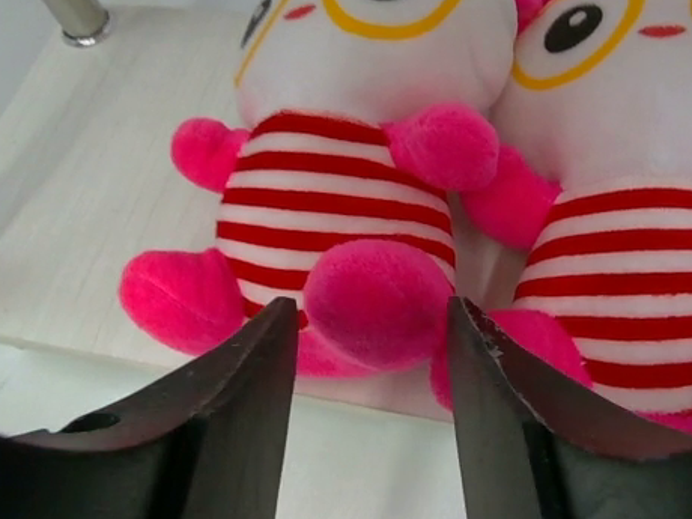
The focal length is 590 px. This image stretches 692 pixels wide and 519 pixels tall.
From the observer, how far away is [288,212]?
7.25 inches

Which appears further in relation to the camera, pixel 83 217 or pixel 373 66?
pixel 83 217

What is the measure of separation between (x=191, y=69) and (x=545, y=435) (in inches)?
11.48

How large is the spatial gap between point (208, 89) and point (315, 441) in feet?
0.601

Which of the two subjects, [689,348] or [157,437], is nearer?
[157,437]

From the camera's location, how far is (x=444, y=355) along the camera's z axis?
0.518ft

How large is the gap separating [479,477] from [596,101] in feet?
0.415

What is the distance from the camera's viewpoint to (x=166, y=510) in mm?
64

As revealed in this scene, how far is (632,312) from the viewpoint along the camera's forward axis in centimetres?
15.5

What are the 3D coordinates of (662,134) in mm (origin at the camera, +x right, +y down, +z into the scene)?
(97, -38, 171)

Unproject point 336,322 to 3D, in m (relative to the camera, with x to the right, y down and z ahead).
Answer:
(-0.002, 0.016, 0.155)

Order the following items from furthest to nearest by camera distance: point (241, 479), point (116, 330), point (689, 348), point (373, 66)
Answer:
point (116, 330)
point (373, 66)
point (689, 348)
point (241, 479)

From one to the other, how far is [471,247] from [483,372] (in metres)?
0.134

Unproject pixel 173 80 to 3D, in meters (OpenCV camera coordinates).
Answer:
(-0.090, -0.094, 0.310)

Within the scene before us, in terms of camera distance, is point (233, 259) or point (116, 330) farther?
point (116, 330)

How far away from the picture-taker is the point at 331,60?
0.184 metres

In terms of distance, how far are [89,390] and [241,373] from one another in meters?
0.249

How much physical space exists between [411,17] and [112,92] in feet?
0.645

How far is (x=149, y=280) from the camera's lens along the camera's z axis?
0.620 feet

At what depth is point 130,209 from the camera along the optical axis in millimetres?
279

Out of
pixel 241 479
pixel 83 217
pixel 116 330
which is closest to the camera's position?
pixel 241 479

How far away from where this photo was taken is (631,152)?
6.82 inches

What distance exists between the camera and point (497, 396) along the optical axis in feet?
0.286
